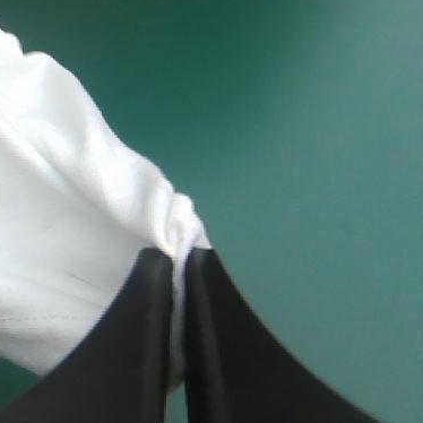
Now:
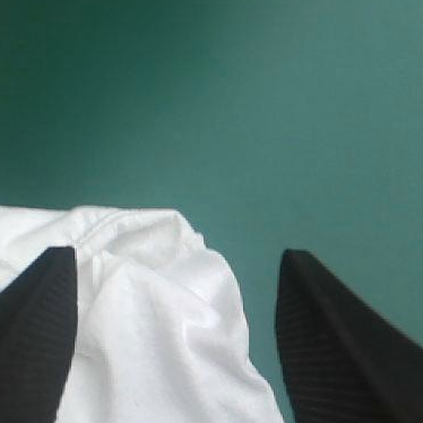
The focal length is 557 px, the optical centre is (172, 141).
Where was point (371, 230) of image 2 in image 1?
[403, 247]
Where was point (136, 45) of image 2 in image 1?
[223, 112]
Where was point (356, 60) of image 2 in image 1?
[388, 126]
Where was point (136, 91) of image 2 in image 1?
[224, 143]
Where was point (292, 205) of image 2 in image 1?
[341, 226]
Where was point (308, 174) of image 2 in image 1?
[353, 205]
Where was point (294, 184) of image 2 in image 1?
[343, 212]
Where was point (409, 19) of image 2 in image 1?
out of view
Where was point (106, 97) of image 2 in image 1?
[202, 147]
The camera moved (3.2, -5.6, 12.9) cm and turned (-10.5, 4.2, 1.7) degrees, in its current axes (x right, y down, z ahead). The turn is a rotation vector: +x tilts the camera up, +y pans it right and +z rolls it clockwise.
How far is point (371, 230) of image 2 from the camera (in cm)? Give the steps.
Same point in image 1: (403, 247)
Lens distortion: small
Corrected for the turn = (403, 247) rotated by (10.5, -4.2, -1.7) degrees = (355, 136)
Disparity in y = 136 - 230 = -94 px
Pixels from centre = 136 - 141 = -5 px
Depth = (focal length * move down - pixels from centre * move ahead) / disparity = (557 * (-5.6) - (-5) * 12.9) / (-94) = (-3119.2 - (-64.5)) / (-94) = -3054.7 / (-94) = 32.5 cm
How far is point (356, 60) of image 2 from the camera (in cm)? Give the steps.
Same point in image 1: (388, 126)
Lens distortion: small
Corrected for the turn = (388, 126) rotated by (10.5, -4.2, -1.7) degrees = (344, 18)
Disparity in y = 18 - 60 = -42 px
Pixels from centre = 18 - 141 = -123 px
Depth = (focal length * move down - pixels from centre * move ahead) / disparity = (557 * (-5.6) - (-123) * 12.9) / (-42) = (-3119.2 - (-1586.7)) / (-42) = -1532.5 / (-42) = 36.5 cm
